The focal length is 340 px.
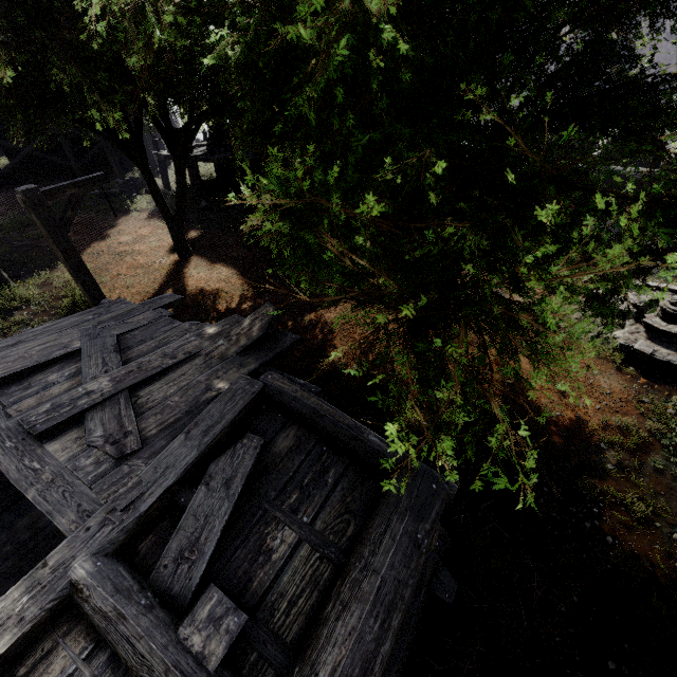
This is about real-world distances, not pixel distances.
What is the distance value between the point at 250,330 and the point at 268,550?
3.11 meters

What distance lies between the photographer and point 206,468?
344 cm

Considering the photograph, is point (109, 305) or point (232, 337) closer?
point (232, 337)

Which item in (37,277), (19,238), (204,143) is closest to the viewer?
(37,277)

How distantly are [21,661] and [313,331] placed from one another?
27.6 feet

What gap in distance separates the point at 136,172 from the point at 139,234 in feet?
32.7

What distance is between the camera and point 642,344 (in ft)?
29.4

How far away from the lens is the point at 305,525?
3.17 meters

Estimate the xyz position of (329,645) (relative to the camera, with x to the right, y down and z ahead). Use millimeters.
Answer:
(-61, 2078, 2289)

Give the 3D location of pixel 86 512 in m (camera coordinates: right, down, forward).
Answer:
(-2.25, 1.55, 3.02)

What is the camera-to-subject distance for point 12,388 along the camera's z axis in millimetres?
4406

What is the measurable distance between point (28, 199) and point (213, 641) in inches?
292

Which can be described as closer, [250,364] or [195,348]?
[250,364]

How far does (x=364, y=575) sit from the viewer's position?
2570 mm

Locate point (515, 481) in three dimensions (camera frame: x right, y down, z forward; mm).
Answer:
(3523, 2850, 6730)

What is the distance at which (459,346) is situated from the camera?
1.73 m

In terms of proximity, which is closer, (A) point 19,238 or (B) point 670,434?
(B) point 670,434

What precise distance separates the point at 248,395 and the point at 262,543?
1.49 metres

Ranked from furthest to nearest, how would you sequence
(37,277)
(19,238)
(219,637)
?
(19,238) > (37,277) > (219,637)

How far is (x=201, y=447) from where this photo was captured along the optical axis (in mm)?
3396

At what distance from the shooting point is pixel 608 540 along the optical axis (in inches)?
233

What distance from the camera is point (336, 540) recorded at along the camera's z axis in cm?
312

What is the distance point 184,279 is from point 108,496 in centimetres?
1106
